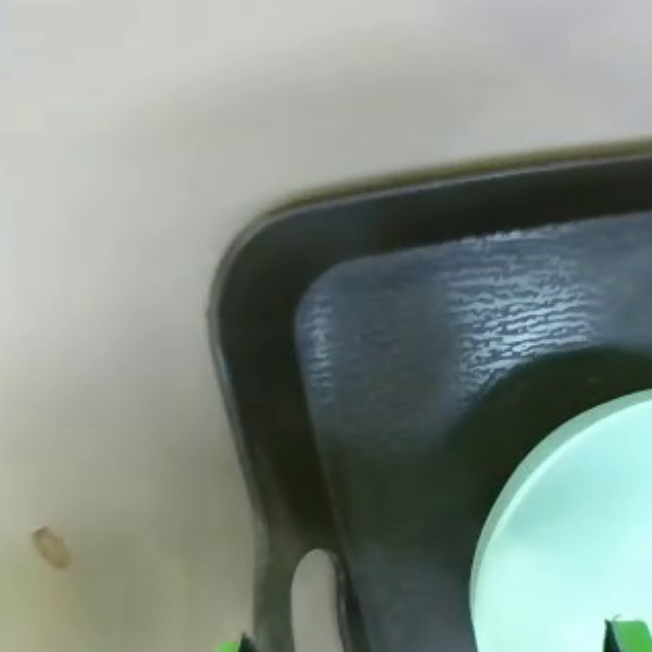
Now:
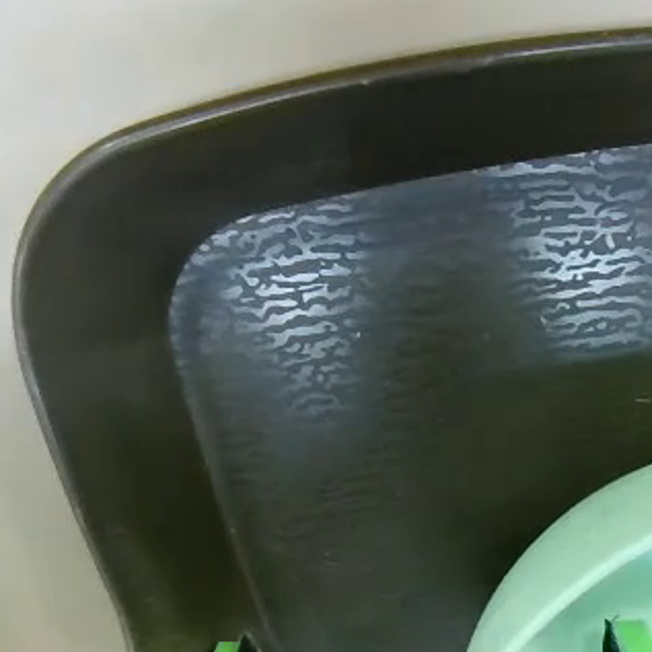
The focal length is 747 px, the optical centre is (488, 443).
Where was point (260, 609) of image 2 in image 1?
[338, 527]
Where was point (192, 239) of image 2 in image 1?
[310, 276]
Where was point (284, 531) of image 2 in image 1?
[358, 471]
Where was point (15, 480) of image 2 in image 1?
[161, 440]
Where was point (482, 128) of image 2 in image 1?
[490, 212]
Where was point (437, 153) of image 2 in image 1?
[463, 226]
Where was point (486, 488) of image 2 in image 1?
[491, 439]
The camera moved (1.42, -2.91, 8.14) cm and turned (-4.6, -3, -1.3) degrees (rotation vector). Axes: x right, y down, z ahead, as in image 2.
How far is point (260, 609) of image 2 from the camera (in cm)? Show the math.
In image 1: (338, 527)
Lens distortion: too large to triangulate
Depth by eye: about 15.7 cm
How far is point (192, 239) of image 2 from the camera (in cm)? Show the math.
In image 1: (310, 276)
Lens distortion: too large to triangulate
Depth by eye: about 12.4 cm
